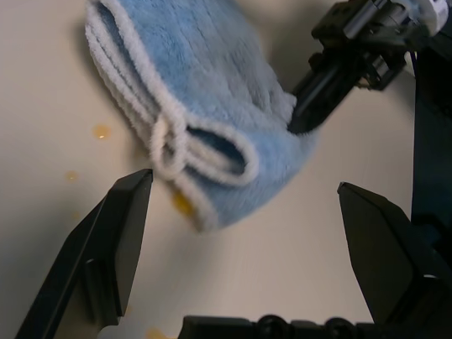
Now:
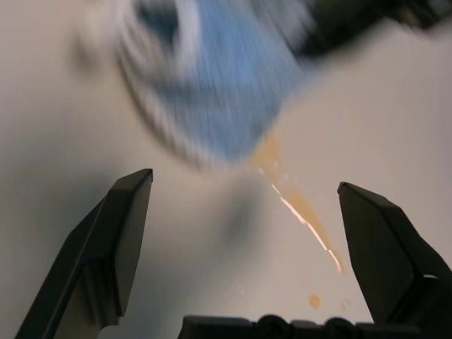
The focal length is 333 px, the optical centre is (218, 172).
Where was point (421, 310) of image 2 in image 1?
on the gripper
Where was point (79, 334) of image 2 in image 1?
on the gripper
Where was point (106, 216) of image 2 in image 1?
on the gripper
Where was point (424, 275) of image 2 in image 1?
on the gripper
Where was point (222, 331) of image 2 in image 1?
on the gripper
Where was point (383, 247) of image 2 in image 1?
on the gripper
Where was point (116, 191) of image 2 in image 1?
on the gripper
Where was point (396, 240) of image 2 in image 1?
on the gripper
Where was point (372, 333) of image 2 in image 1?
on the gripper
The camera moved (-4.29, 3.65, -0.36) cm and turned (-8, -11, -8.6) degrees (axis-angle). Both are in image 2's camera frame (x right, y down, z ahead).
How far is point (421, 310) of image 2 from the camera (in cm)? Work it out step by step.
In image 1: it moves with the camera, so can't triangulate
Depth ≈ 8.1 cm
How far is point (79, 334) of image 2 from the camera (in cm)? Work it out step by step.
In image 1: it moves with the camera, so can't triangulate
Depth ≈ 7.3 cm
